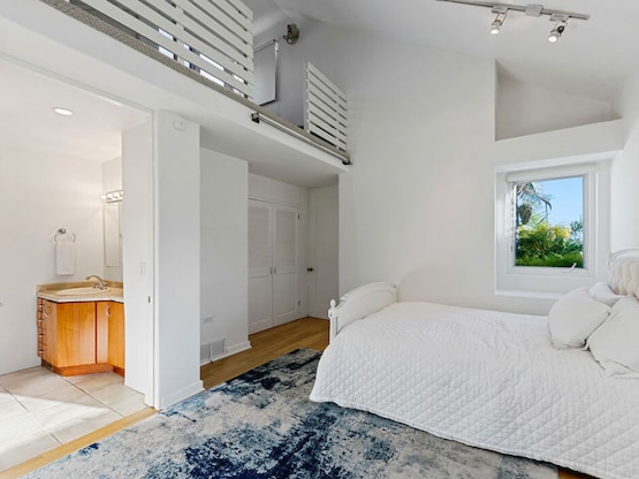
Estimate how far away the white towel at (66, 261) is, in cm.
328.9
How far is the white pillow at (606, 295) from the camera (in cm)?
226.4
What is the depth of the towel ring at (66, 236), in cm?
330.9
